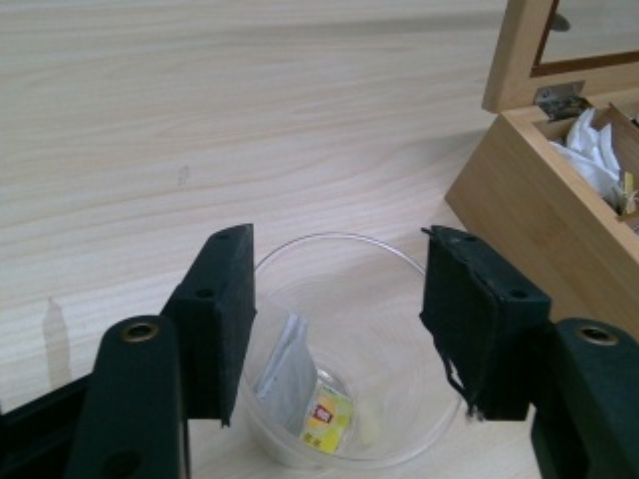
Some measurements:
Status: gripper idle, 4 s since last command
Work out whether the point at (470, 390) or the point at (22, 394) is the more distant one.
The point at (22, 394).

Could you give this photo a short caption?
Gripper over a clear cup beside a wooden box

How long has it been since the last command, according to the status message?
4 s

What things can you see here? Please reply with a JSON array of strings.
["clear cup", "white packet", "yellow tag", "wooden box", "metal hinge", "black gripper fingers", "light wood tabletop"]

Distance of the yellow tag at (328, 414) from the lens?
Roughly 0.199 m.

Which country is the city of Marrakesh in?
Morocco

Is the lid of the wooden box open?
Yes, it's open.

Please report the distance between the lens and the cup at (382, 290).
Roughly 0.248 m.

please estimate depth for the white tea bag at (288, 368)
Roughly 0.173 m.

